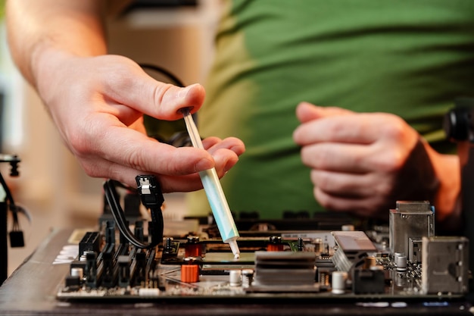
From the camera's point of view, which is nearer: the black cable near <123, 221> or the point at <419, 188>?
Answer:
black cable near <123, 221>
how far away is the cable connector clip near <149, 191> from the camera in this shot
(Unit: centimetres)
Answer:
63.9
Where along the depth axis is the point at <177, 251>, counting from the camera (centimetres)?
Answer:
65.2
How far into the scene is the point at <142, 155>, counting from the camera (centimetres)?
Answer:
63.1
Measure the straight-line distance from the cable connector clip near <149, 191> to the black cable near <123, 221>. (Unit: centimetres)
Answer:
4.6
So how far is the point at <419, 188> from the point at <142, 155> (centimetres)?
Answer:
29.3
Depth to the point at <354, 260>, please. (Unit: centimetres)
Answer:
59.1
